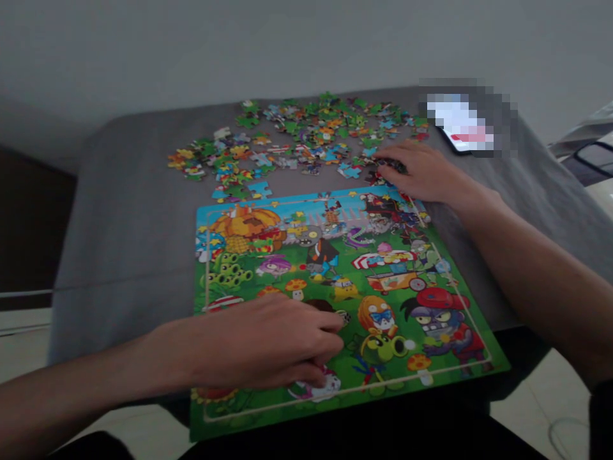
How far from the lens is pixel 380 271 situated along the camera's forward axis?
0.752ft

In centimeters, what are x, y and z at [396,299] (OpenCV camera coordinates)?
(9.9, 10.2, 21.2)

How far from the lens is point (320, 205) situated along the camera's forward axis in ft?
0.91

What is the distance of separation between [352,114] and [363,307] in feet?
1.29

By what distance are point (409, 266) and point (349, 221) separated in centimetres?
10.4

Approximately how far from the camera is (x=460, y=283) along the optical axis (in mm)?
209

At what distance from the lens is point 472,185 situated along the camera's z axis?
196 mm

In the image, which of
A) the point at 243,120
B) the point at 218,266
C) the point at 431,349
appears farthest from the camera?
the point at 243,120

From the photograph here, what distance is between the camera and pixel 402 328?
199 millimetres

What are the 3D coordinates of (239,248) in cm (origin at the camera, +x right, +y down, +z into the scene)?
(-7.7, 3.0, 25.9)

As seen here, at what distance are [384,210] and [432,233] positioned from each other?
73 millimetres

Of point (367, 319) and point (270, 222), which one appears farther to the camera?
point (270, 222)

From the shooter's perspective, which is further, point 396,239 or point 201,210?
point 201,210

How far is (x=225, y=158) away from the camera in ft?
1.04

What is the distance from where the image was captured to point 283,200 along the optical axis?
0.944ft

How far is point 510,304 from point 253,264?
29.0 centimetres

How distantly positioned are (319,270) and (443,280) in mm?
144

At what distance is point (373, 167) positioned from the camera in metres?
0.30

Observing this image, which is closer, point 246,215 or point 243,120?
point 246,215

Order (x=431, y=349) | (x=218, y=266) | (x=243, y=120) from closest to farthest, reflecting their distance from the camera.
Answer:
(x=431, y=349), (x=218, y=266), (x=243, y=120)

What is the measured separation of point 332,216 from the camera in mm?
270

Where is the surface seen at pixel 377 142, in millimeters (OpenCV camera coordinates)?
(114, -186, 315)

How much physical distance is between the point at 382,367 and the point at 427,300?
0.314 feet
